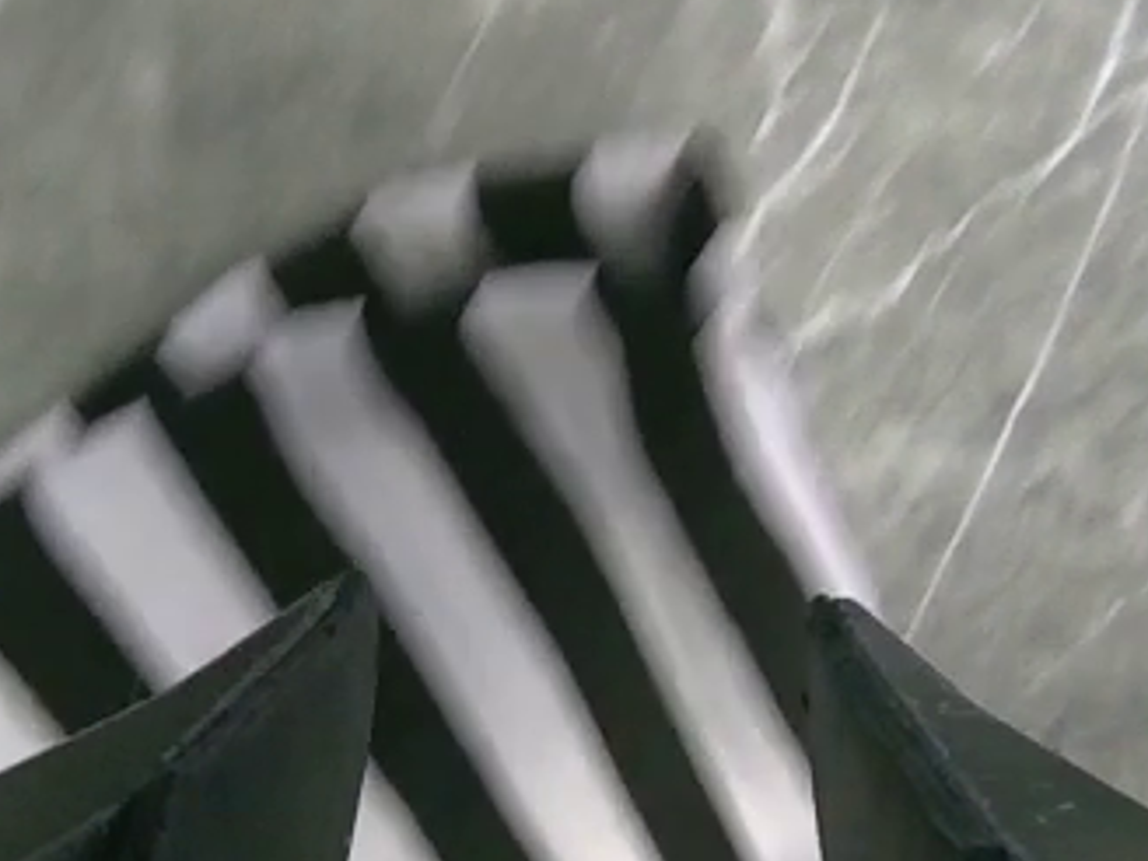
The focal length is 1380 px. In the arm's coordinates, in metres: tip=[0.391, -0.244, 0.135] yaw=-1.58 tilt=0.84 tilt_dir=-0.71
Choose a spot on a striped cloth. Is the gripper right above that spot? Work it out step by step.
Striped cloth: at (495, 397)
Where the gripper would land: (294, 446)
Offset right in the image ~ 0.028 m
Offset up in the image ~ 0.007 m
Image right, in the arm's axes = (cos(yaw), sin(yaw)) = (cos(-1.58), sin(-1.58)) = (-0.009, -1.000)
Image up, in the arm's axes = (-sin(yaw), cos(yaw)) = (1.000, -0.009)
Move = offset right * image right + offset up * image up = 0.028 * (-0.009, -1.000) + 0.007 * (1.000, -0.009) = (0.007, -0.028) m
Goal = tip + move = (0.391, -0.244) + (0.007, -0.028) = (0.398, -0.272) m
Distance to move = sqrt(0.007**2 + (-0.028)**2) = 0.029 m
Lined up (within 0.02 m)? 0.029 >= 0.02, so no
